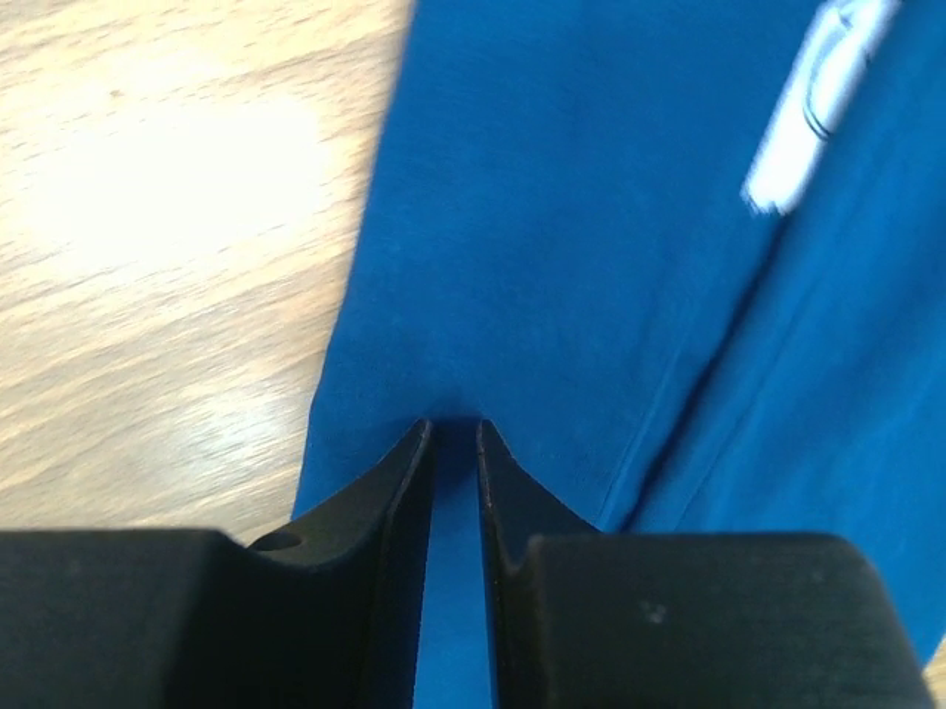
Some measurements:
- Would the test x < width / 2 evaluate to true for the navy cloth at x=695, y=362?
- No
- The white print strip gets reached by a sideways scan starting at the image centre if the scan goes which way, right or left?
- Right
